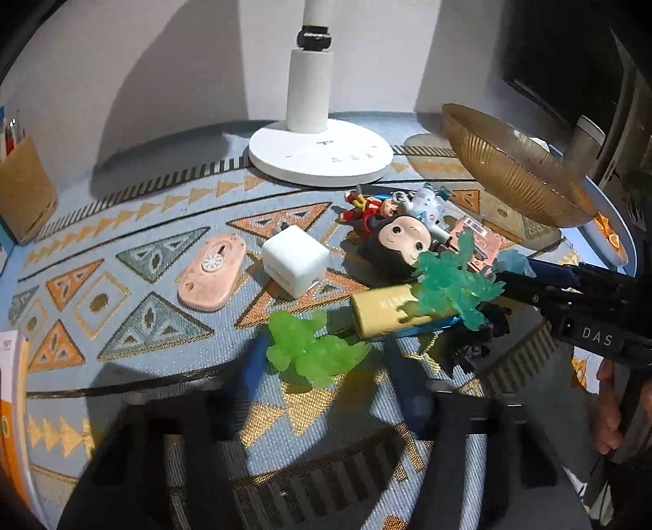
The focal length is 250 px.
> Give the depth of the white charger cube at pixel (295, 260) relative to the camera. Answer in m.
0.129
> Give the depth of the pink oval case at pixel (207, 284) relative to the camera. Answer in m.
0.133
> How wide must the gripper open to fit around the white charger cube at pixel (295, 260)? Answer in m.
0.035
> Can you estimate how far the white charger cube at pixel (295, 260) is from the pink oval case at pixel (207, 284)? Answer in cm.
5.4
